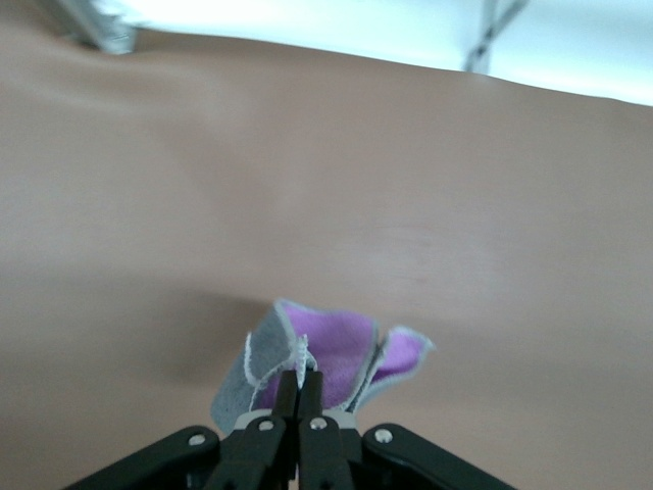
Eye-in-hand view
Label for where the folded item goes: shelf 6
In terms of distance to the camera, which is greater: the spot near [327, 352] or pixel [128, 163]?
Pixel [128, 163].

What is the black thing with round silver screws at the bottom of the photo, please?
A robot gripper

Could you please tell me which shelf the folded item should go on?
Shelf 6

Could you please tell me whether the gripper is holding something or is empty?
The gripper is holding a piece of fabric between its fingers.

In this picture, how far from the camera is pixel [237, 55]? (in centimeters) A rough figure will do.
~50 centimetres.

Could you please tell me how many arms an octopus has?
An octopus has eight arms.

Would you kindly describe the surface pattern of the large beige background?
It is plain and mostly smooth, with a few soft wrinkles near the top.

